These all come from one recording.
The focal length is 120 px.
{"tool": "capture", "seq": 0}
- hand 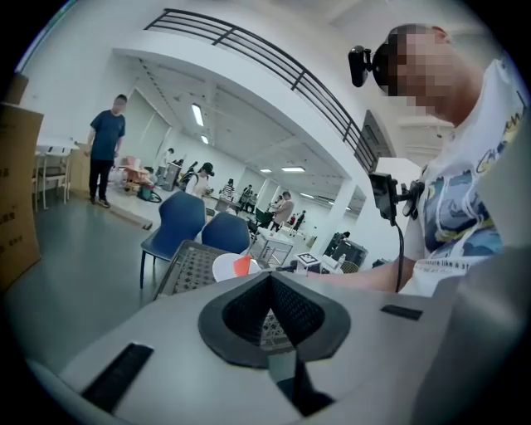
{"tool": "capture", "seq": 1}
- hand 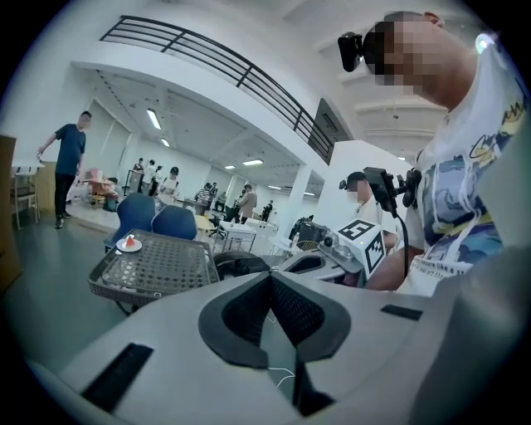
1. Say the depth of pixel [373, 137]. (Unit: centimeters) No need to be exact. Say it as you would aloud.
four hundred sixty centimetres
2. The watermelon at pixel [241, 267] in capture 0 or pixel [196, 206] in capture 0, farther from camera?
pixel [196, 206] in capture 0
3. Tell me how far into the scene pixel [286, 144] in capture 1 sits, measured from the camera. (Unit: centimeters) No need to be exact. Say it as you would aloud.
two hundred forty-four centimetres
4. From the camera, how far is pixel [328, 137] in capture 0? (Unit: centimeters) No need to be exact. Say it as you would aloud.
two hundred two centimetres
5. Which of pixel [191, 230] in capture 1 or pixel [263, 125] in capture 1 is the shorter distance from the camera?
pixel [191, 230] in capture 1
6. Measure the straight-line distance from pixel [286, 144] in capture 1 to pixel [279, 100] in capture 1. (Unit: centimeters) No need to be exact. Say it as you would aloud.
one hundred ten centimetres
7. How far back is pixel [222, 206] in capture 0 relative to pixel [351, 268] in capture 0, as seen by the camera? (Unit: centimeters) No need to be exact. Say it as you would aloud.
two hundred nine centimetres
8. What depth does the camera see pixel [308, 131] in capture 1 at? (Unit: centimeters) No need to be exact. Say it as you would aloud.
two hundred ninety-nine centimetres
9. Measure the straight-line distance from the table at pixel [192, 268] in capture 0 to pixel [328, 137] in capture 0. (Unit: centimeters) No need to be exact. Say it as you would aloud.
two hundred seventy-two centimetres
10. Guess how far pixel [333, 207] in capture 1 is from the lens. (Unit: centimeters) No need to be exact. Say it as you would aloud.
three hundred fourteen centimetres
